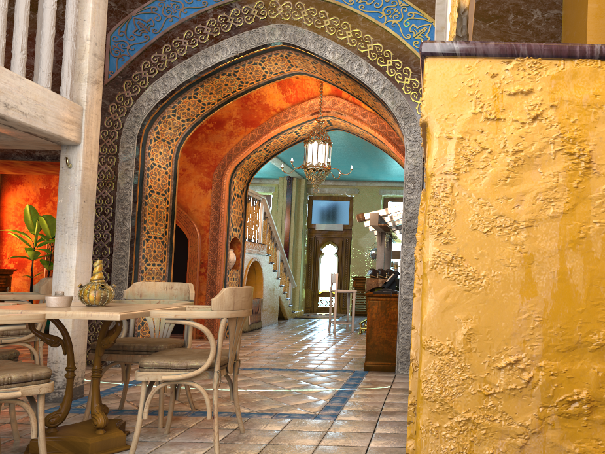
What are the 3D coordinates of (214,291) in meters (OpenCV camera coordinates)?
(-1.60, 1.24, 11.24)

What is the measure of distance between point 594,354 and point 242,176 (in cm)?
1078

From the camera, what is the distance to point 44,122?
5574mm

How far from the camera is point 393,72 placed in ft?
24.9

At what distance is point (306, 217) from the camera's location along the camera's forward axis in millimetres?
19106

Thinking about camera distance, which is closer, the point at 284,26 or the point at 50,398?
the point at 50,398

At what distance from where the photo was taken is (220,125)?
11.5 meters

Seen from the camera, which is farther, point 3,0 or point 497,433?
point 3,0

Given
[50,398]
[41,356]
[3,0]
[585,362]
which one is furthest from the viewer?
[41,356]

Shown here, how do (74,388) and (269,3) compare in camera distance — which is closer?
(74,388)

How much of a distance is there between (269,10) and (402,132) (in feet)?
8.13

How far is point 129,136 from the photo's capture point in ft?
27.1

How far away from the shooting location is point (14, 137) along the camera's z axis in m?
5.99

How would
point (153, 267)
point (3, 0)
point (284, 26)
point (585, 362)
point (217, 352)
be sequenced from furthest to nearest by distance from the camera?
point (153, 267) → point (284, 26) → point (3, 0) → point (217, 352) → point (585, 362)

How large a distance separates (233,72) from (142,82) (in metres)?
1.18

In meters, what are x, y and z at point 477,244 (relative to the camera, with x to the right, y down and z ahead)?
(0.51, 0.05, 1.58)

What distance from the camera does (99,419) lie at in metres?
4.23

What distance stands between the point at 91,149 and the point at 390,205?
13.3 meters

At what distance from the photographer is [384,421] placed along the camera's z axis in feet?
15.6

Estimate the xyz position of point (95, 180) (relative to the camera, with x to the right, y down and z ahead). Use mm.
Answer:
(-2011, -446, 6260)

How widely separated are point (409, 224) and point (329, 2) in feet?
10.7

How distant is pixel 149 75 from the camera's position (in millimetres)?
8352

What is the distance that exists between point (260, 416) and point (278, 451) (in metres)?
1.06
